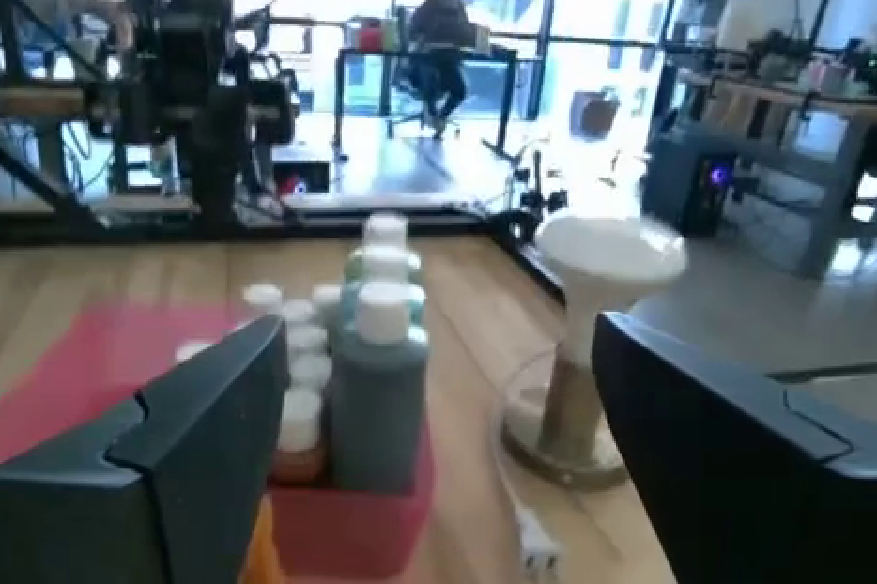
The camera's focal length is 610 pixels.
In the direction the gripper is pointing, how far off is the white cap at 382,312?
Options: 0.017 m | 0.076 m | 0.165 m | 0.036 m
Answer: 0.165 m
The pink tray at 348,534 is the target. How far do I shift sideways and vertically to align?
Options: left: 0.036 m / down: 0.197 m | right: 0.036 m / down: 0.197 m | left: 0.036 m / up: 0.197 m | right: 0.036 m / up: 0.197 m
Answer: left: 0.036 m / down: 0.197 m
State the lateral offset of the white cap at 382,312 with respect to the gripper tips.
Answer: left: 0.018 m
